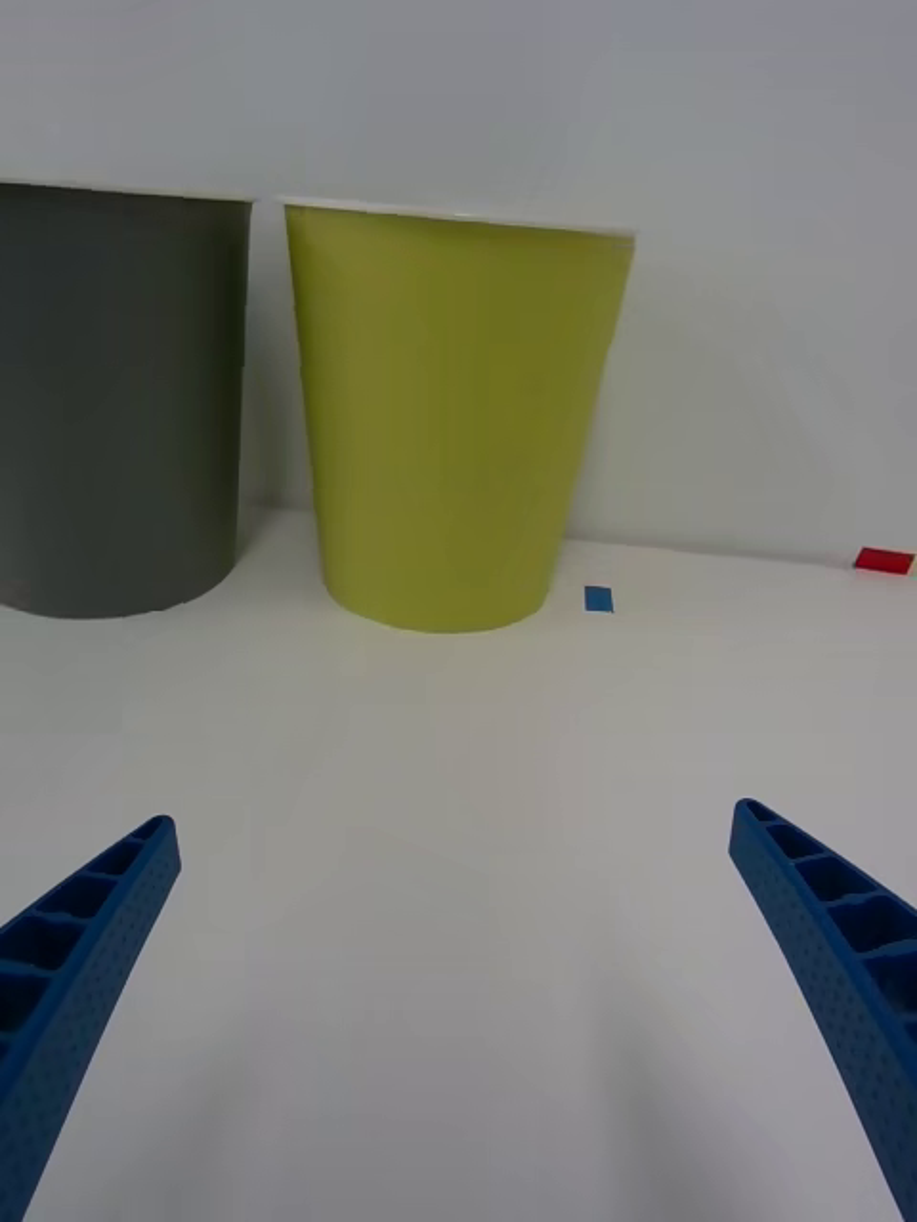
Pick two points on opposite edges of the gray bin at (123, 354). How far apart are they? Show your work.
True span ~ 22.7 cm
Edges: (107, 615), (125, 193)
Span in the image = sqrt((125 - 107)**2 + (615 - 193)**2) = 422 px
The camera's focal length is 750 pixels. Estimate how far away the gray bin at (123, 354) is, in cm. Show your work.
Distance = focal length * true span / span in the image = 750 * 22.7 / 422 = 40.3 cm
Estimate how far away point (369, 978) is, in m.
0.254
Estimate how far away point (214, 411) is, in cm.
43.4
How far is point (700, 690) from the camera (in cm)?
43.0
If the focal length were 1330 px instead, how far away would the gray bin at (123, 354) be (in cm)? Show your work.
Distance = focal length * true span / span in the image = 1330 * 22.7 / 422 = 71.5 cm
